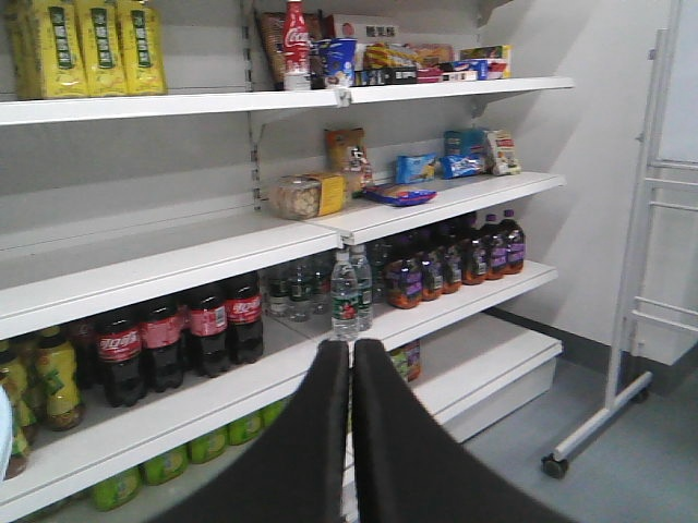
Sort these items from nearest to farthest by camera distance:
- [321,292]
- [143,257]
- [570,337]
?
[143,257]
[321,292]
[570,337]

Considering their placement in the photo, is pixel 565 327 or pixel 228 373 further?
pixel 565 327

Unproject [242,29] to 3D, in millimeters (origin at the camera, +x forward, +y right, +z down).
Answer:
(1263, -241, -505)

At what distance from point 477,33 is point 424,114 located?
1.112 ft

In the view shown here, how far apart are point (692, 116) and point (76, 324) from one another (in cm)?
139.2

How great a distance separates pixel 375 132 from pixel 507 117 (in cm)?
62.6

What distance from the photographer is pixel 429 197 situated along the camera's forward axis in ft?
4.41

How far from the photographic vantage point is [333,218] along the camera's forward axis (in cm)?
126.8

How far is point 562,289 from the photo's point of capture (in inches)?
77.09

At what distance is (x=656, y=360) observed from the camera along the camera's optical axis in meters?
1.77

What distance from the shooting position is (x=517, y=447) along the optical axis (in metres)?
1.55

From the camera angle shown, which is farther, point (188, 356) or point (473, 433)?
point (473, 433)

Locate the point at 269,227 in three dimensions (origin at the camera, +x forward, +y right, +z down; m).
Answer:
(1.217, -0.172, -0.044)

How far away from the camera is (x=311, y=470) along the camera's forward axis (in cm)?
6.9

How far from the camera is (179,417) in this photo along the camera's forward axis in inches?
40.51

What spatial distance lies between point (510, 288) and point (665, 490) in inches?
24.82

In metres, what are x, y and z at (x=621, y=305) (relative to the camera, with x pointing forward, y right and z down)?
(1.461, 0.738, 0.159)

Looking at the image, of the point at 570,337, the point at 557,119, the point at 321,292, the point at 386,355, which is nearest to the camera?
the point at 386,355

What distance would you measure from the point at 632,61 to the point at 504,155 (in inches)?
17.66

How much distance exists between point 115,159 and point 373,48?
701 mm

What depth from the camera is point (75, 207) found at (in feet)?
3.68

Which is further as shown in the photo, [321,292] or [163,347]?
[321,292]

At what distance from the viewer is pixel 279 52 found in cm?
124.5
